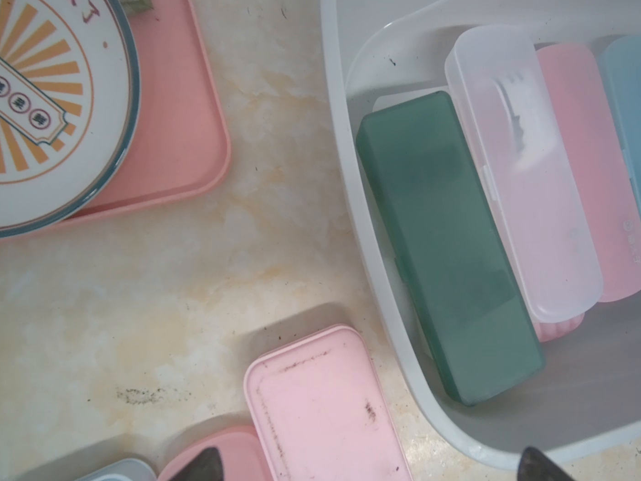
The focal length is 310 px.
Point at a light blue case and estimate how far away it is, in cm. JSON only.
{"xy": [638, 71], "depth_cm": 26.3}
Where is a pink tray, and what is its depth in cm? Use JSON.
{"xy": [175, 163], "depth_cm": 23.2}
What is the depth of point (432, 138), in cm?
20.8
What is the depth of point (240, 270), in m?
0.236
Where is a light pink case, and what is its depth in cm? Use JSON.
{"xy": [567, 62], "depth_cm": 25.6}
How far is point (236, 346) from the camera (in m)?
0.233
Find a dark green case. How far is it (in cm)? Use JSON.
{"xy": [452, 262], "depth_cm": 20.6}
